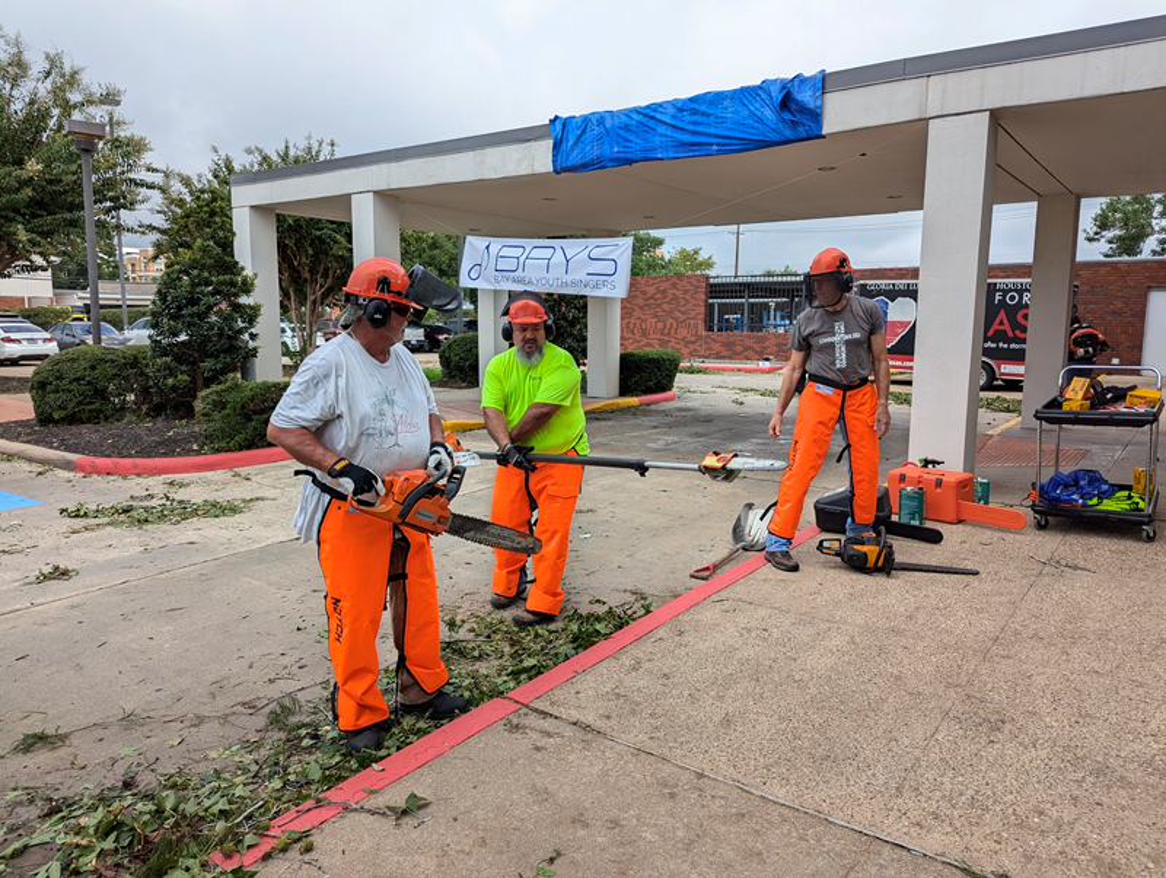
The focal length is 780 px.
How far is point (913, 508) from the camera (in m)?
6.06
